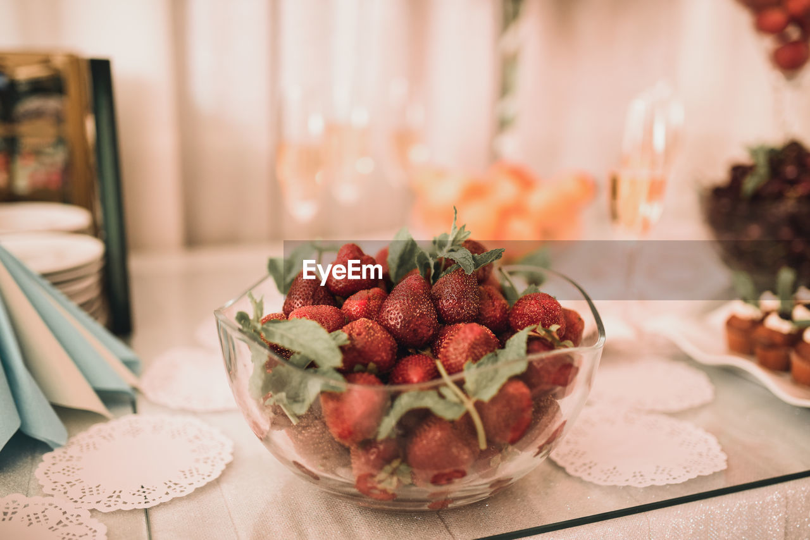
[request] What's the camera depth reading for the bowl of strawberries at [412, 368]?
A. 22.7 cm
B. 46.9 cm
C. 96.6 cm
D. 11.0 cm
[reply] B
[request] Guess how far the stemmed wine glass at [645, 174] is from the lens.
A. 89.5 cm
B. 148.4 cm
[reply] A
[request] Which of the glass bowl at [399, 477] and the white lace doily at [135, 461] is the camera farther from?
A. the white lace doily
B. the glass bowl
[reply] A
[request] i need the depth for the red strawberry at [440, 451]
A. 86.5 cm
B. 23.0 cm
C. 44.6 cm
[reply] C
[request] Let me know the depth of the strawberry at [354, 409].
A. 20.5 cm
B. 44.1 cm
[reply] B
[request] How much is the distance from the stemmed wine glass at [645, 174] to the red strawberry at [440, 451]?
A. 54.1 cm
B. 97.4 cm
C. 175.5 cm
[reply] A
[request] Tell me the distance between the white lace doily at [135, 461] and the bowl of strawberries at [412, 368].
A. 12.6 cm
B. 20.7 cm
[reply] B
